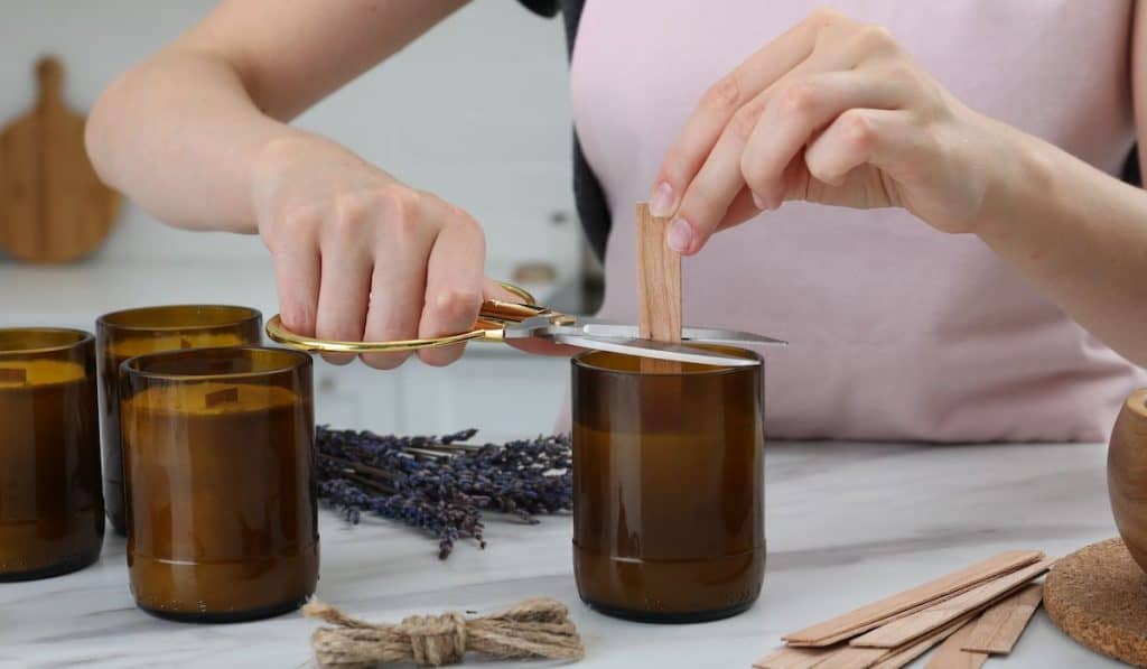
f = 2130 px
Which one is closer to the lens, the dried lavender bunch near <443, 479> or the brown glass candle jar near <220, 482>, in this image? Looks like the brown glass candle jar.
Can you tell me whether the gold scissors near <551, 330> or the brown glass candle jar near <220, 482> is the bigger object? It'd be the gold scissors.
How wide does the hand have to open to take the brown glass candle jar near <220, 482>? It's about 73 millimeters across.
